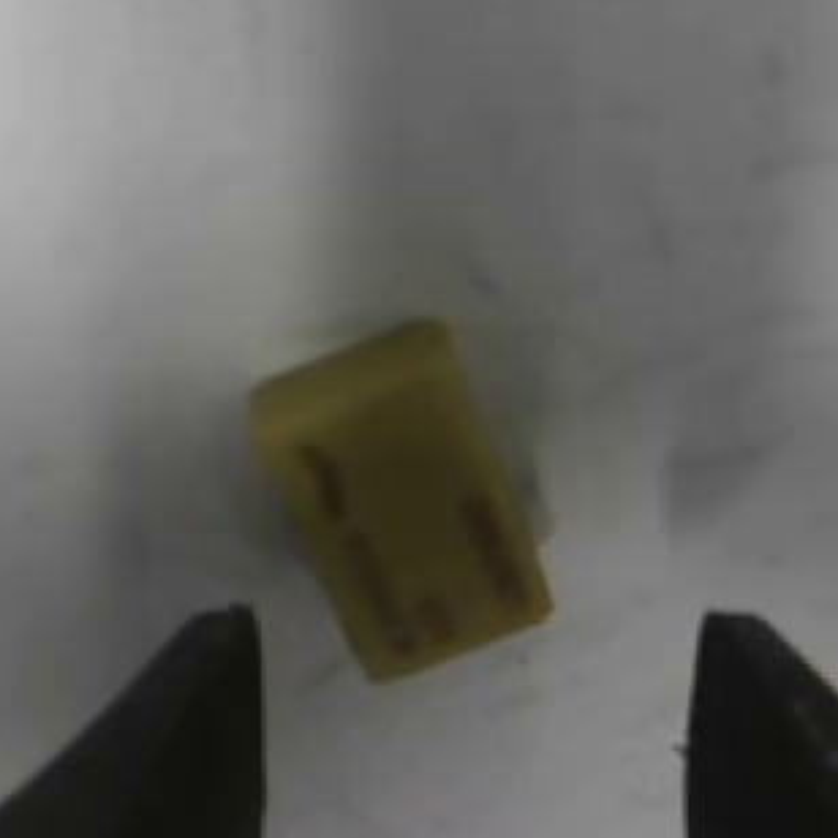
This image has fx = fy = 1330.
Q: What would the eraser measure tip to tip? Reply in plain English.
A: The real-world length of the eraser comes to approximately 3.6 centimetres.
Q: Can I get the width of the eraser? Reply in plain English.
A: The breadth of the eraser is about 2.3 centimetres.
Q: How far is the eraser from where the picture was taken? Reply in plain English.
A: The eraser sits 13.8 centimetres from the camera.
